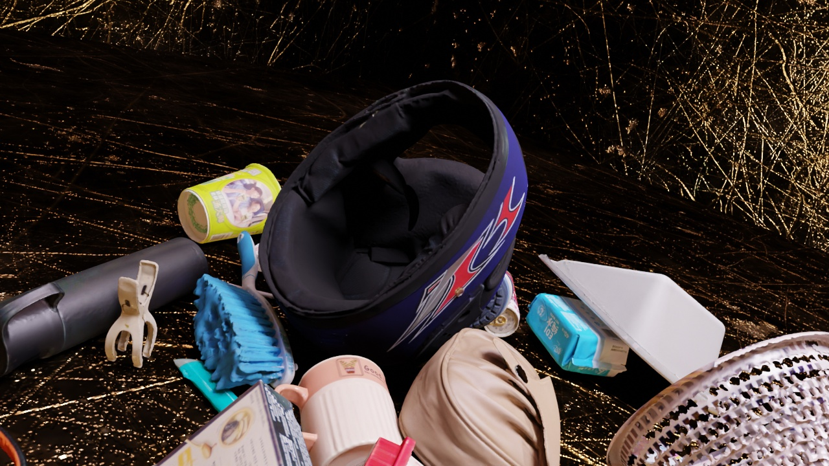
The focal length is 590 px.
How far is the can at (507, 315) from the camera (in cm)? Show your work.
Edges: (509, 272), (486, 331)
Real size parallel to the image plane ≈ 9.3 cm
Size in pixels = √((509 − 486)² + (331 − 272)²) = 63 px
Depth = focal length × real size ÷ size in pixels = 590 × 9.3 ÷ 63 = 87.1 cm
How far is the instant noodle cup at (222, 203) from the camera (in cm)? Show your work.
Edges: (181, 225), (280, 187)
Real size parallel to the image plane ≈ 15.7 cm
Size in pixels = √((280 − 181)² + (225 − 187)²) = 106 px
Depth = focal length × real size ÷ size in pixels = 590 × 15.7 ÷ 106 = 87.4 cm
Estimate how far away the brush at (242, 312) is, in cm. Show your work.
Edges: (241, 232), (290, 383)
Real size parallel to the image plane ≈ 18.3 cm
Size in pixels = √((290 − 241)² + (383 − 232)²) = 159 px
Depth = focal length × real size ÷ size in pixels = 590 × 18.3 ÷ 159 = 67.9 cm
